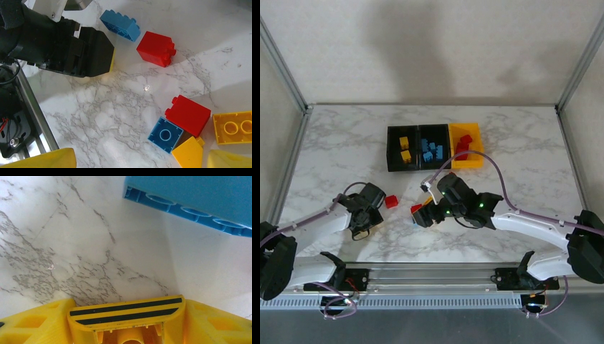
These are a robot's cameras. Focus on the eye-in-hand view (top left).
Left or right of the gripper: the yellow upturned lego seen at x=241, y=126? Right, judging by the image.
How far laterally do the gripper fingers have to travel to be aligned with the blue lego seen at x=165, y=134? Roughly 2.8 centimetres to the right for the blue lego seen at x=165, y=134.
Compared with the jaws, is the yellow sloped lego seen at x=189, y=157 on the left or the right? The answer is right.
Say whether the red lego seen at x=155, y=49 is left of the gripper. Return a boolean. false
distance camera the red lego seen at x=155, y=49 22.6 centimetres from the camera.
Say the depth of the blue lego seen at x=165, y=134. It's roughly 20.0 centimetres from the lens.
